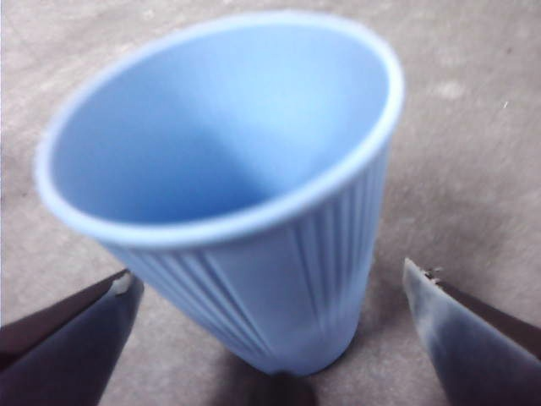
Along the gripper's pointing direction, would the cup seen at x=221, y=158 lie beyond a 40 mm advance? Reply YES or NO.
NO
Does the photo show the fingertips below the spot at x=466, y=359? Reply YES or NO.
NO
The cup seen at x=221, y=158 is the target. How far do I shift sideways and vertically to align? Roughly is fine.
21 mm to the left, 36 mm up
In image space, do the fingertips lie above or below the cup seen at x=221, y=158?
below
